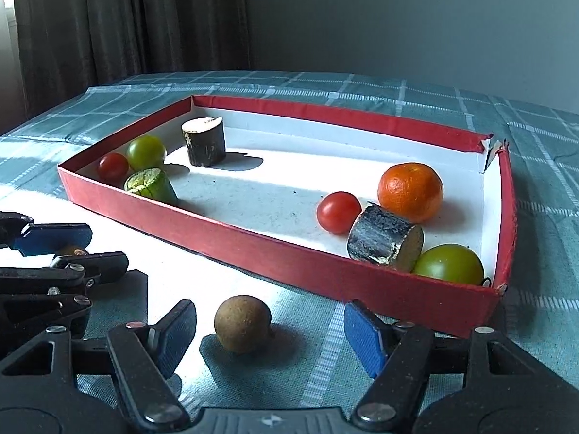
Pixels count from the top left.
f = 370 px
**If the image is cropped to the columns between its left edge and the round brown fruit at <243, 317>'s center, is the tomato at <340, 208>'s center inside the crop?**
no

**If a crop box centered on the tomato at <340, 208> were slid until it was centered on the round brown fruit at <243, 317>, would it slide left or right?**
left

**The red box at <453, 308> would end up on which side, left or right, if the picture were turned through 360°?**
right

